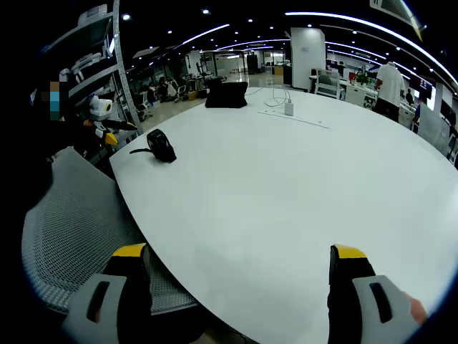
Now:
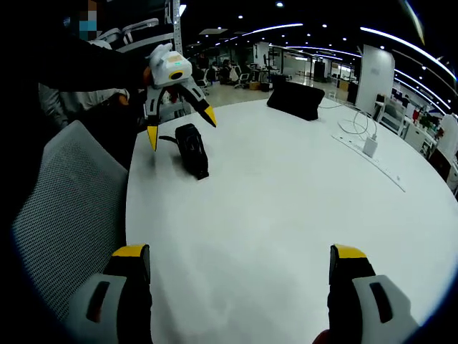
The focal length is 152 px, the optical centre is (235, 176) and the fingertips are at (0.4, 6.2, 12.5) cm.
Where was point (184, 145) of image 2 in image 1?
[156, 141]
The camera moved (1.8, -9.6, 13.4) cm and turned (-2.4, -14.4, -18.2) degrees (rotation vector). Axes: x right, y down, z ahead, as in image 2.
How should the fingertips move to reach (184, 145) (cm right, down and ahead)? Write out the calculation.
In image 1: (156, 141)
Lens distortion: too large to triangulate
Depth by eye ≈ 26.3 cm
Right of the camera ≈ -9.2 cm
Down from the camera ≈ -5.5 cm
From the fingertips = (right, down, depth) - fingertips = (-9.2, -5.5, 26.3) - (0.4, 6.2, 12.5) = (-9.6, -11.7, 13.8) cm
Is that point where the fingertips would close? no
